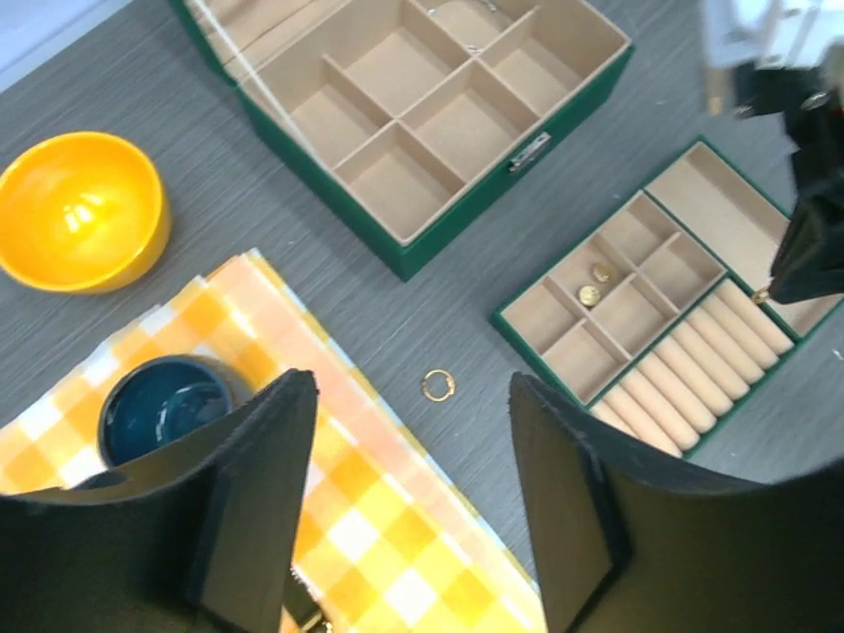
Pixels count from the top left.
Tell me which way the dark blue cup should move sideways to be centred in the frame.

right

Which lateral side of the yellow bowl at pixel (83, 198), as seen in the photo, are the fingertips on?

right

To reach the dark blue cup in this image, which way should the yellow bowl at pixel (83, 198) go vertically?

down

